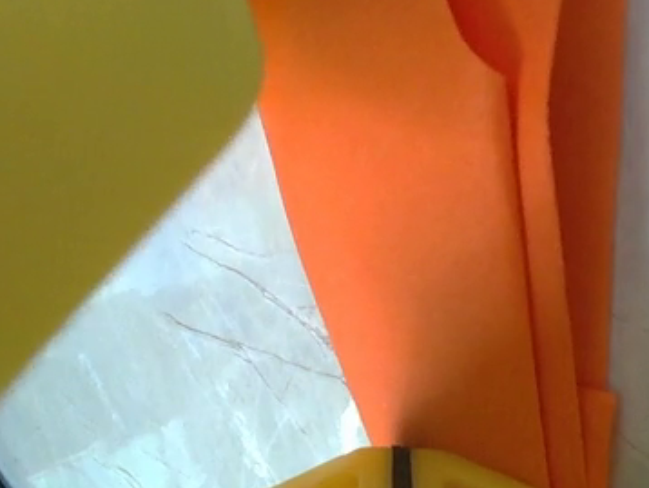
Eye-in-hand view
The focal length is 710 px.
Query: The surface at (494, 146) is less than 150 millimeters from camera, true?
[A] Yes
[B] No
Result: A
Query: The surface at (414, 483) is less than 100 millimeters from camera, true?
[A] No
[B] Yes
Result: B
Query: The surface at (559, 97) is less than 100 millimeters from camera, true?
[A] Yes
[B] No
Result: A
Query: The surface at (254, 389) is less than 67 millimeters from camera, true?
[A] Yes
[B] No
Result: B
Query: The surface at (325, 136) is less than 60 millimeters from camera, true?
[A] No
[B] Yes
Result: A
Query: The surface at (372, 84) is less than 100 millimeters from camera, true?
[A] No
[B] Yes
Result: B
